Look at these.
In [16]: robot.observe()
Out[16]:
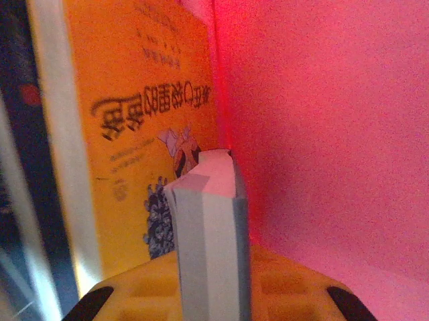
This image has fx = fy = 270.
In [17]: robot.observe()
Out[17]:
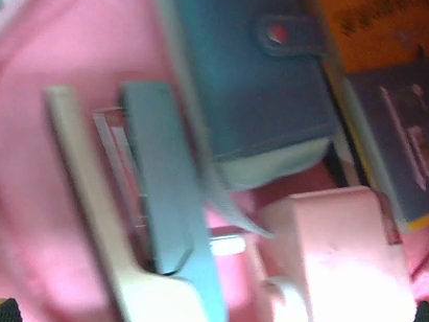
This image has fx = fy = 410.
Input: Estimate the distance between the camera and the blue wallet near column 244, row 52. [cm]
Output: About 20.6cm.
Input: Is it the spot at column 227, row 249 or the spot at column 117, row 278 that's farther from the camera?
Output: The spot at column 227, row 249.
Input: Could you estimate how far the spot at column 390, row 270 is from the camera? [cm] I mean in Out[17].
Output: About 20.9cm.
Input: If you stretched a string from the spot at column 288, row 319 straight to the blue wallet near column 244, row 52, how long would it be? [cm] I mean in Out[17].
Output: About 13.2cm.
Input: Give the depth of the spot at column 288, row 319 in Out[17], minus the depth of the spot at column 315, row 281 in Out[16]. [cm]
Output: 13.2cm.
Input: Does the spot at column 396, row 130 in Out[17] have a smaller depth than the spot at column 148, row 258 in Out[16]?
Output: No.
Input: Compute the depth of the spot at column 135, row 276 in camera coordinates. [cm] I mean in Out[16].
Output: About 6.9cm.
